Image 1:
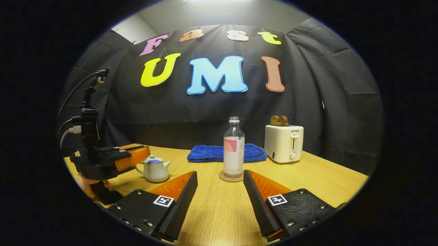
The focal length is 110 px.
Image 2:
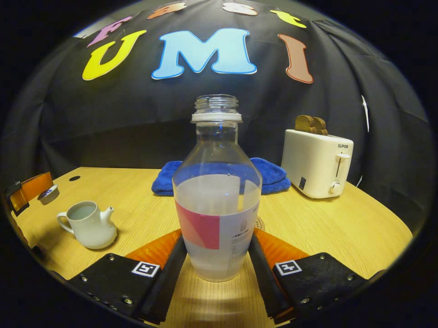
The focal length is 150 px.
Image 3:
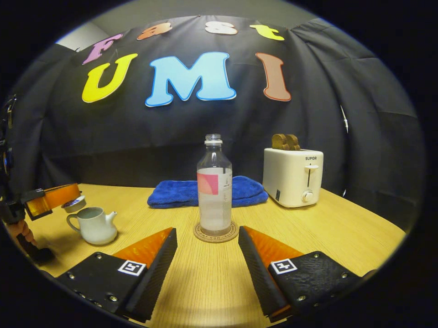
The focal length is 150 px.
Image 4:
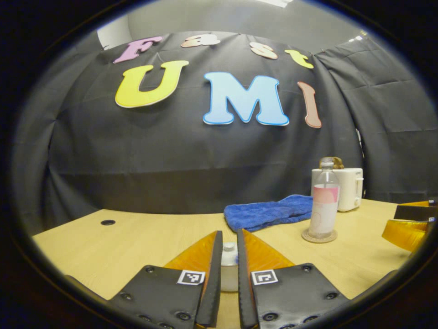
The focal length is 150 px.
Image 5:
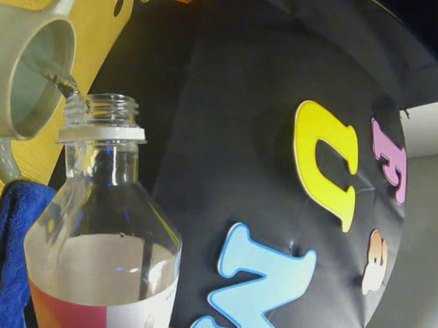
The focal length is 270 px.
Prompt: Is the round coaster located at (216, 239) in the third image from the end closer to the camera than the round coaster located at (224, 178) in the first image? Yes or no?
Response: Yes.

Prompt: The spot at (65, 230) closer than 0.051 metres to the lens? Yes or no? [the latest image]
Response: No.

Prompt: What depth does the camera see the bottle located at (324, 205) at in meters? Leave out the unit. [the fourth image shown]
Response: 0.238

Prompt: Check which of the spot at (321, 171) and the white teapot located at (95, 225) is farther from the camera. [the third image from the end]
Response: spot at (321, 171)

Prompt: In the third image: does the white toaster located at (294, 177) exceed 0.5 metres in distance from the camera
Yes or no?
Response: No.

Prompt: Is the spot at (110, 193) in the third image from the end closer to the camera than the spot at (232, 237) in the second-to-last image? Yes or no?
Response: No.

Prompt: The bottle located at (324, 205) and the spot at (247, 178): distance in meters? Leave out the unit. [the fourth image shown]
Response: 0.349

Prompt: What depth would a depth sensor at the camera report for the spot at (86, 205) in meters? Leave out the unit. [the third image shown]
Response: 0.321

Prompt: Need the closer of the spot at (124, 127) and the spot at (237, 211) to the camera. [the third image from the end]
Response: spot at (237, 211)

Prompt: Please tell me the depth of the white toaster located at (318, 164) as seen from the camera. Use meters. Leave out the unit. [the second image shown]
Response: 0.265

